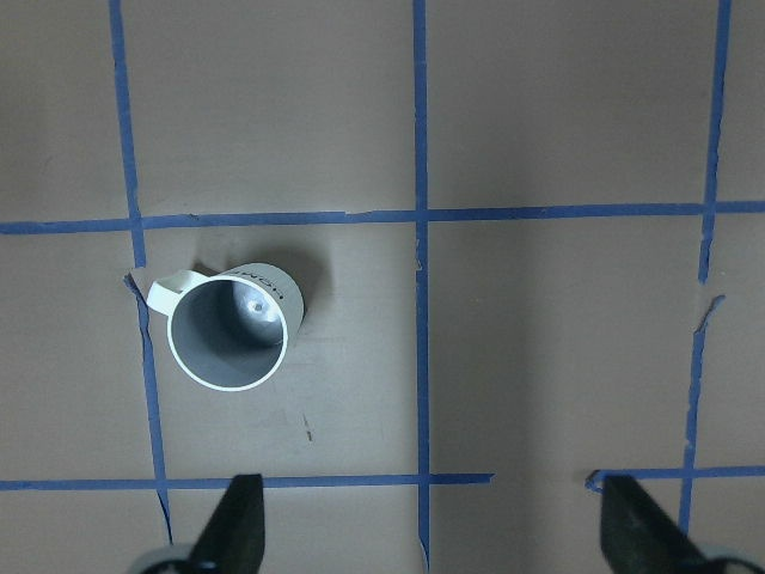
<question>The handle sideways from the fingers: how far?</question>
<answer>172 mm left.</answer>
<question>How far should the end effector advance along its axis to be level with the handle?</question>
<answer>240 mm.</answer>
